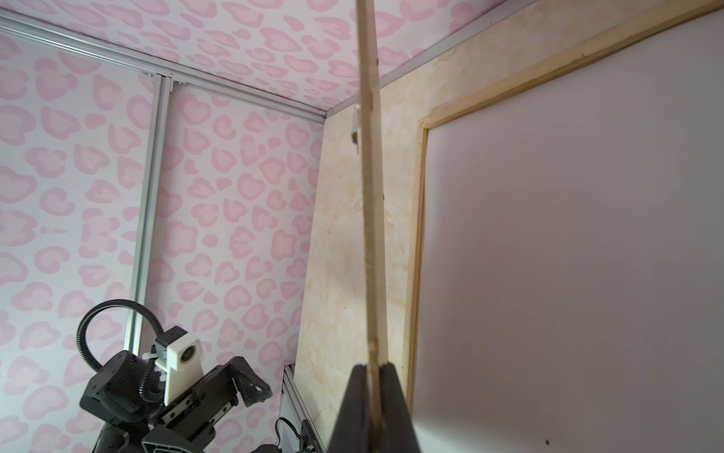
Which is nearer to us in this shot, pixel <429, 133> or pixel <616, 416>? pixel <616, 416>
From the camera's point of view, is pixel <67, 88> or pixel <241, 38> farther away? pixel <67, 88>
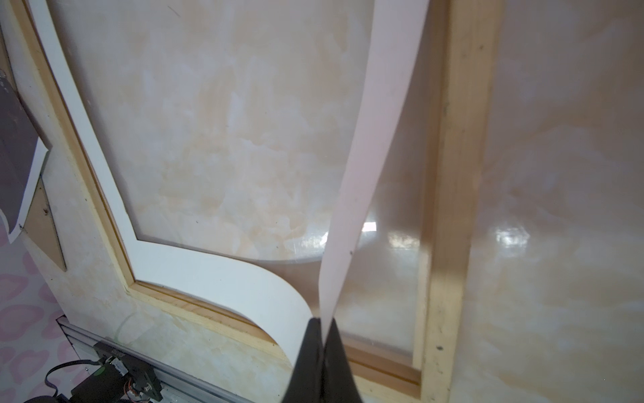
Which is nearer to us in this shot, pixel <140, 175> or pixel <240, 101>? pixel <240, 101>
From the camera's point of view, is pixel <171, 189> or pixel <299, 387> farther away? pixel <171, 189>
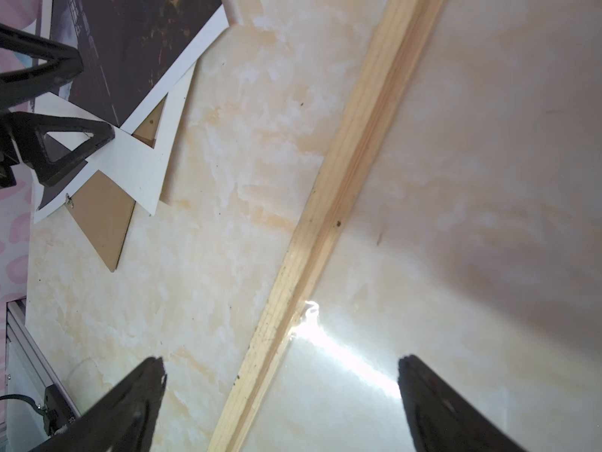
Which is nearer to us in this shot, pixel <39, 138> or pixel <527, 71>? pixel <527, 71>
From the camera's point of view, is pixel <503, 328> or pixel <278, 76> farther away? pixel <278, 76>
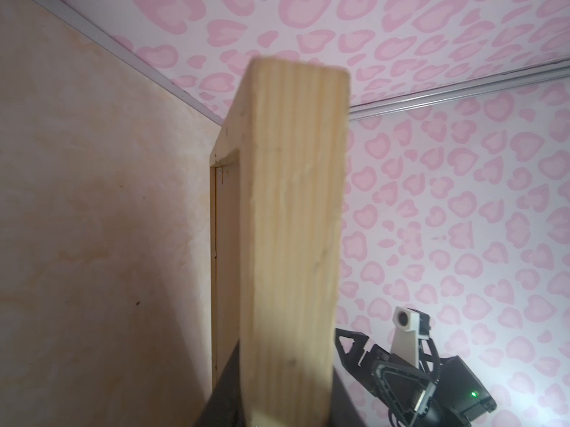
Which is nearer to us in this shot, pixel <430, 46> or pixel <536, 188>? pixel <430, 46>
From the camera's point of view, is pixel <92, 373> or pixel <436, 136> farther away? pixel <436, 136>
